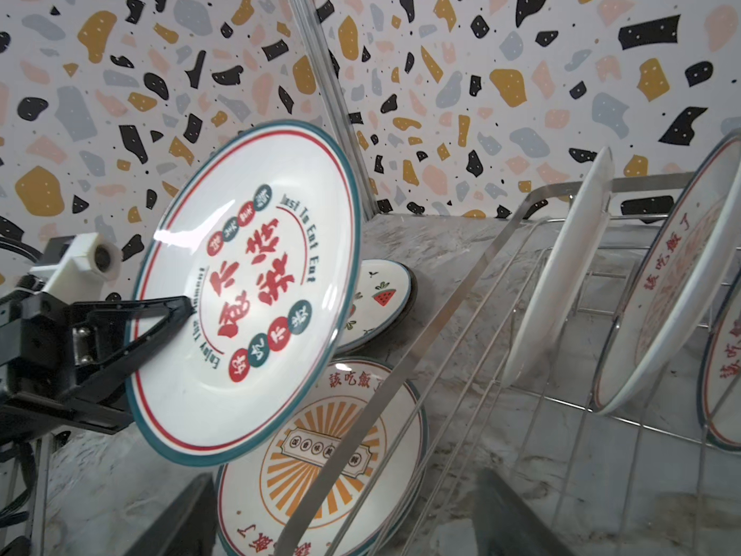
- Break down the path from the hand to the dish rack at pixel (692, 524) into its three gripper-frame parts.
[A] 206 millimeters to the left / 125 millimeters down / 65 millimeters forward [B] 206 millimeters to the left / 125 millimeters up / 65 millimeters forward [C] 206 millimeters to the right / 125 millimeters down / 65 millimeters forward [D] 206 millimeters to the right / 125 millimeters up / 65 millimeters forward
- C
